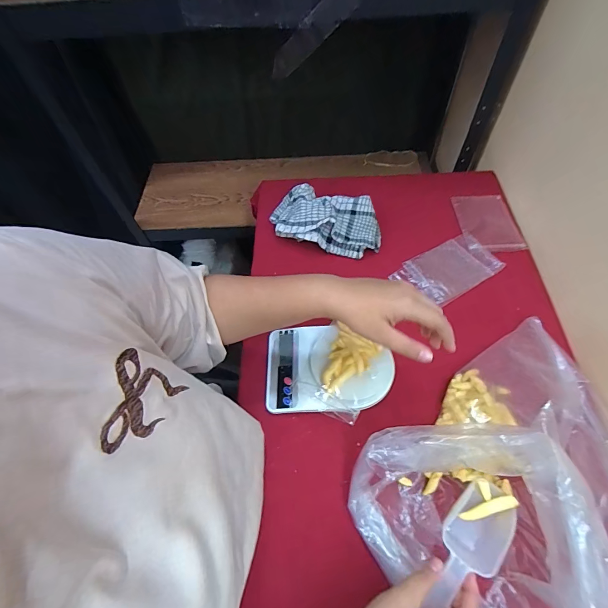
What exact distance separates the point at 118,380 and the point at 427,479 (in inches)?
15.13

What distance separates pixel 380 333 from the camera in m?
0.342

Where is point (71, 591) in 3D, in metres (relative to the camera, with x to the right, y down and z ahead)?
(-0.114, 0.141, 0.167)

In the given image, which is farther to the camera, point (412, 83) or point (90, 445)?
point (412, 83)

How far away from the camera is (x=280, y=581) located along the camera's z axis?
39.3 centimetres

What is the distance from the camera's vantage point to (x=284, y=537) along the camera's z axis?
0.418 metres

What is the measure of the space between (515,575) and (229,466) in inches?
13.58

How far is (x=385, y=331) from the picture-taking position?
34.0cm

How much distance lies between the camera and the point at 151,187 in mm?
1064

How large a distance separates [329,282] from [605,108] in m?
0.659

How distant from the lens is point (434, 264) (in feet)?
1.987

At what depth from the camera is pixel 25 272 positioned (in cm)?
19.6

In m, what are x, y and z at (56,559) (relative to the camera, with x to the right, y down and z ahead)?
(-0.118, 0.122, 0.162)

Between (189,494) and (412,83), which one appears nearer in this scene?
(189,494)

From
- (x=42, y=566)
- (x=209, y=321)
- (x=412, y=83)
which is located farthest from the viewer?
(x=412, y=83)

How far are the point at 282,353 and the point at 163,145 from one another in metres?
1.176

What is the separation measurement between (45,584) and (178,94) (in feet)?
4.094

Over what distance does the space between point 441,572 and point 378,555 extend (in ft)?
0.245

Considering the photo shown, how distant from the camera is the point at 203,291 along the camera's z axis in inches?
14.88

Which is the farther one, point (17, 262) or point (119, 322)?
point (119, 322)

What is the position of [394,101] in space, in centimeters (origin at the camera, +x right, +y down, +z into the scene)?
(27.9, -62.0, 104.1)

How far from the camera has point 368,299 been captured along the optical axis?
343 millimetres

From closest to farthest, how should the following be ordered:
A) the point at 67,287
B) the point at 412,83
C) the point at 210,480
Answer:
the point at 67,287 < the point at 210,480 < the point at 412,83
